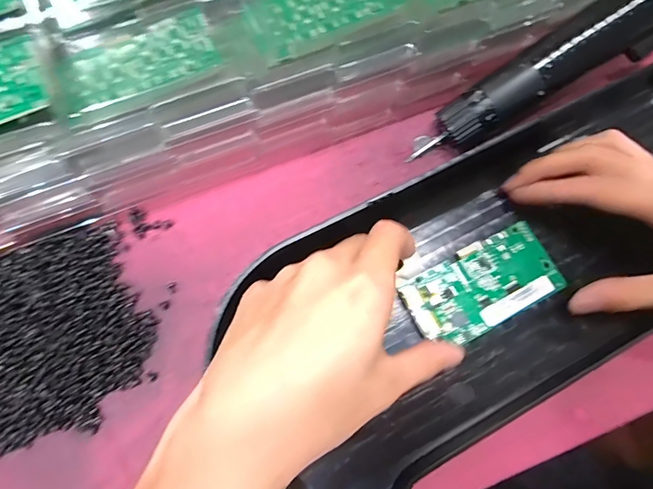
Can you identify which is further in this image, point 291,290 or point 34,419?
point 34,419

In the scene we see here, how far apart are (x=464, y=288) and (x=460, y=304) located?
0.010 m

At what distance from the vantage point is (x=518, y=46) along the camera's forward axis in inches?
11.81

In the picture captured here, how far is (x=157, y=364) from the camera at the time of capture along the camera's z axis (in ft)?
0.831

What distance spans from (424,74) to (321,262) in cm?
17.9

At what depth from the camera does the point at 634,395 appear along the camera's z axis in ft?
0.843

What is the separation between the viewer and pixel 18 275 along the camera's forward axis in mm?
248

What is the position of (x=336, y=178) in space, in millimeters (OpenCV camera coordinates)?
(7, -44, 290)

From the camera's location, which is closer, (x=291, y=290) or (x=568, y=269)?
(x=291, y=290)

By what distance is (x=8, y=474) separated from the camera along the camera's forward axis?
9.27 inches

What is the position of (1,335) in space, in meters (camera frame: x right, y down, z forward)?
(-0.175, 0.049, 0.236)

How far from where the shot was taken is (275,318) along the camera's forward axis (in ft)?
0.626

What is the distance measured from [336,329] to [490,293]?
12.7 cm

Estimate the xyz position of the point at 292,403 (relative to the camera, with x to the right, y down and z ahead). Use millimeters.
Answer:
(-13, 63, 173)

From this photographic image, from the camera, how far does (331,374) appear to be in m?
0.179

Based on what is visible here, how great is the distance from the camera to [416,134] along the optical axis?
0.305 m

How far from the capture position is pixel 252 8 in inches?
10.45

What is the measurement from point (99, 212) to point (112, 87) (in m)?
0.073

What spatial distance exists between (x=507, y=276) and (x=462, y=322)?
42 millimetres

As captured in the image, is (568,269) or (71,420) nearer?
(71,420)

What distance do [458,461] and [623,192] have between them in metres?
0.178
